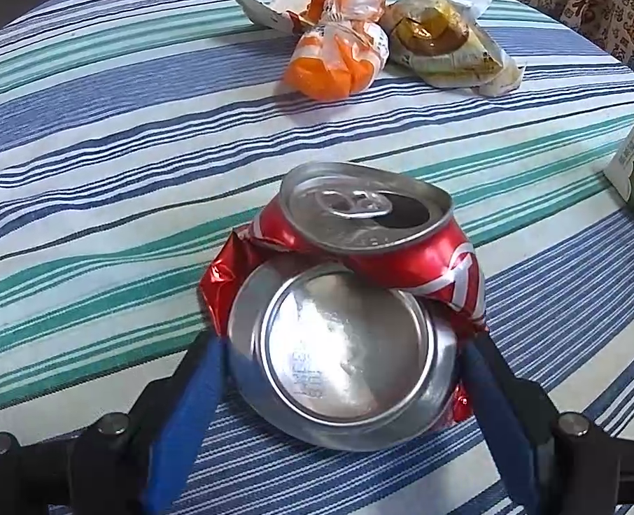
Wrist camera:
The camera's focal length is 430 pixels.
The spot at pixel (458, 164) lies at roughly 21.7 centimeters from the camera.
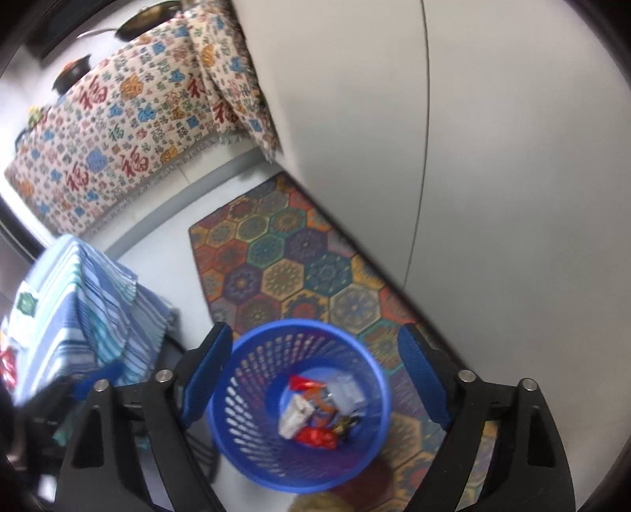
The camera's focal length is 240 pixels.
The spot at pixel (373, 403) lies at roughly 34.6 centimeters from the camera.
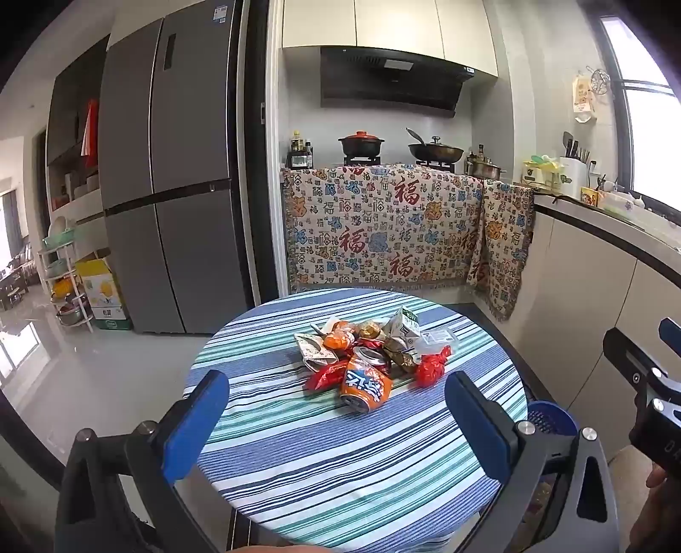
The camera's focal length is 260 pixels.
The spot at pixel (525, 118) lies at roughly 94.5 centimeters from the camera.
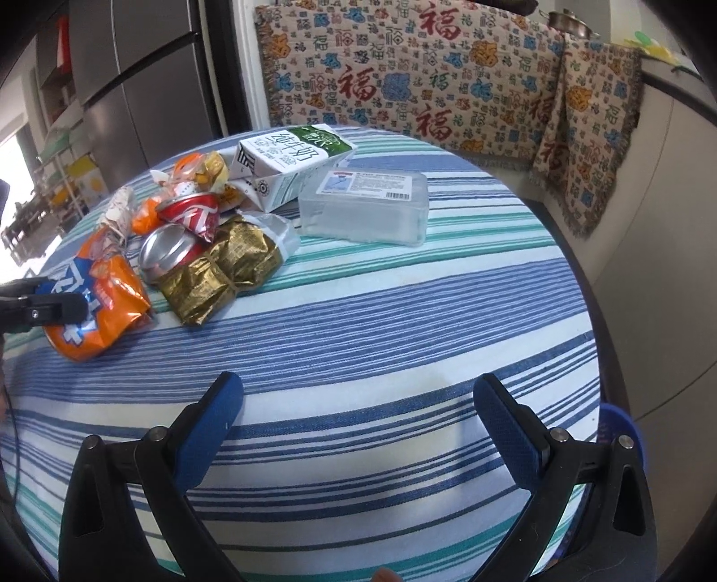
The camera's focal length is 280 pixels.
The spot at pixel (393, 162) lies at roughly 28.1 centimeters from the camera.
